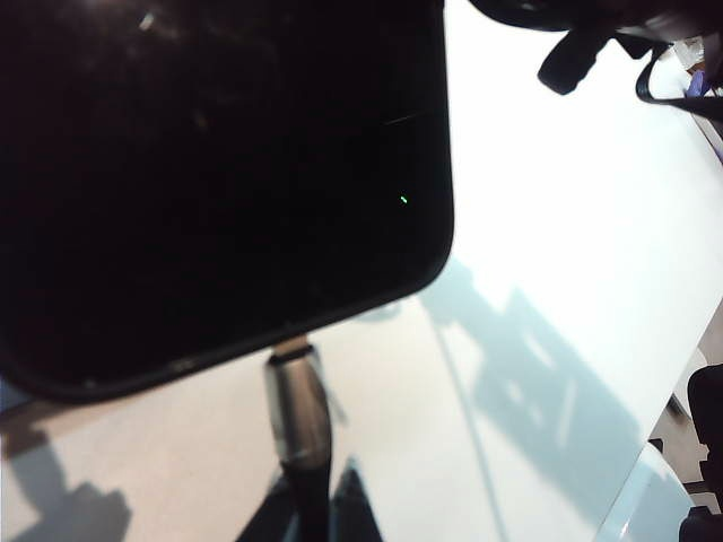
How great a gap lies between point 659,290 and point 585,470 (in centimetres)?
26.2

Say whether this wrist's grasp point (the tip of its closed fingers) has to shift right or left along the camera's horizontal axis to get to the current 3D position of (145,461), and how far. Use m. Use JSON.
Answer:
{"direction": "left", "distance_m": 0.066}

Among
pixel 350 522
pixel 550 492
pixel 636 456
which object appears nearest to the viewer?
pixel 350 522

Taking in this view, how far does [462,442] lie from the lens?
26.4 centimetres

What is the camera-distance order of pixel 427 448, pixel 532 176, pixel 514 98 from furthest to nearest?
pixel 514 98 → pixel 532 176 → pixel 427 448

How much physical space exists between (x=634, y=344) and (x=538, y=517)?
0.692 feet

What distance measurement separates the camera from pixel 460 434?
0.265 m

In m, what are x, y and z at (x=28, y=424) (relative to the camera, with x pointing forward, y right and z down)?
(0.157, -0.105, 0.046)

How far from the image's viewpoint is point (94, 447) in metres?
0.165

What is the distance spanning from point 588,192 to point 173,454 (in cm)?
44.6

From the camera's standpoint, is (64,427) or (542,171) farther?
(542,171)

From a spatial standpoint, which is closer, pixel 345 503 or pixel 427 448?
pixel 345 503

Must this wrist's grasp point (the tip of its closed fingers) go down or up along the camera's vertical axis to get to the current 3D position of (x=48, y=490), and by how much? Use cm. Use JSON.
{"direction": "down", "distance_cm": 2.7}

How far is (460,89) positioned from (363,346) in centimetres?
26.7

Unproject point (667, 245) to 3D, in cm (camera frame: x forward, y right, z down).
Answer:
(57.1, 32.7, -3.0)

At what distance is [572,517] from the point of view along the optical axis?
0.954ft

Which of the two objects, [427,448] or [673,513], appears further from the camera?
[673,513]

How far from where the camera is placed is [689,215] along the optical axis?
2.208ft

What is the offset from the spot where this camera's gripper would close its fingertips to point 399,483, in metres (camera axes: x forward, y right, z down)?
(0.135, 0.022, 0.057)

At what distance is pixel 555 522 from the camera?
28.1 centimetres

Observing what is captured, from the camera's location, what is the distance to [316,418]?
0.085 meters

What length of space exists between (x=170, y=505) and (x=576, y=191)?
43.4 centimetres

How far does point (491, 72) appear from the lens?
18.72 inches

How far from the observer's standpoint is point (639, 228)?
0.543 meters

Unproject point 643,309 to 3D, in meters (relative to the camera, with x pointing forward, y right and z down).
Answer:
(0.465, 0.245, 0.034)

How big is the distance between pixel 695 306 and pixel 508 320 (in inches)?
13.21

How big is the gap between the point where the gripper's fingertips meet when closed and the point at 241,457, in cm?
10.9
